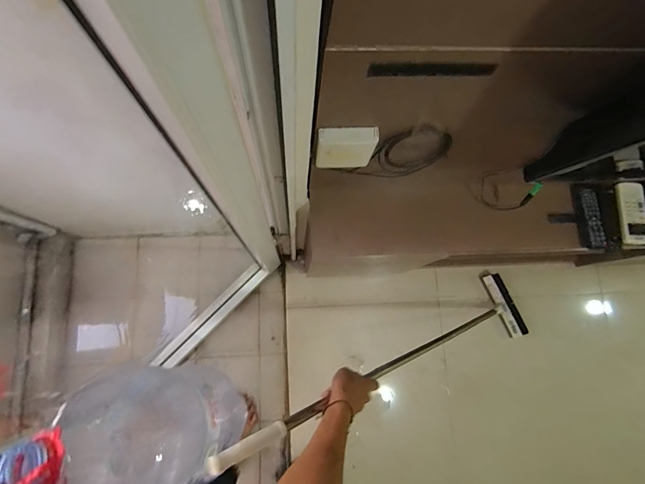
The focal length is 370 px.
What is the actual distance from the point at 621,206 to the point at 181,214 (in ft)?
3.69

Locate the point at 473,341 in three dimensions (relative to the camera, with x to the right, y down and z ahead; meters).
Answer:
(0.544, 0.357, 1.317)

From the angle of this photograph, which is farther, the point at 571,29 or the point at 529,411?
the point at 529,411

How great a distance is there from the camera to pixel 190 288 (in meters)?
1.21

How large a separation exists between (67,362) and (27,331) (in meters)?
0.14

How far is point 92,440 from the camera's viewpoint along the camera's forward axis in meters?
0.73

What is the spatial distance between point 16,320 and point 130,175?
0.63m

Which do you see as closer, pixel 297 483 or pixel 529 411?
pixel 297 483

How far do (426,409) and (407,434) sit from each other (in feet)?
0.34

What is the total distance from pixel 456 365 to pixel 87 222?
4.217 ft

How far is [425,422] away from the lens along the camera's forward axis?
1256mm

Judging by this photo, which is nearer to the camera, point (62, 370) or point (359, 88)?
point (359, 88)

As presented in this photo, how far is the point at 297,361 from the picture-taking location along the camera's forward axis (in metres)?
1.16

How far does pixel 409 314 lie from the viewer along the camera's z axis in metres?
1.20

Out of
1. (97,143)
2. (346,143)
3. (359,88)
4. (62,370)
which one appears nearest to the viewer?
(359,88)

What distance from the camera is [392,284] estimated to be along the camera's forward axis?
1213mm

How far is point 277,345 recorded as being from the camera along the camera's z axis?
3.835 feet

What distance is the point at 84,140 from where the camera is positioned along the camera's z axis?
636 mm

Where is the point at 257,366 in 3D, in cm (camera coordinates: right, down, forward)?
(-20.6, 39.3, 115.3)

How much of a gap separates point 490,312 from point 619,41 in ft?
2.85

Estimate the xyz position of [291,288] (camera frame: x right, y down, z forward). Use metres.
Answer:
(-0.100, 0.152, 1.190)

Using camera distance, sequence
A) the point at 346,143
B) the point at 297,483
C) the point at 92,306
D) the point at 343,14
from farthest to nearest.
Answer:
the point at 92,306
the point at 346,143
the point at 297,483
the point at 343,14

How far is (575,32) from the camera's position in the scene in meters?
0.36
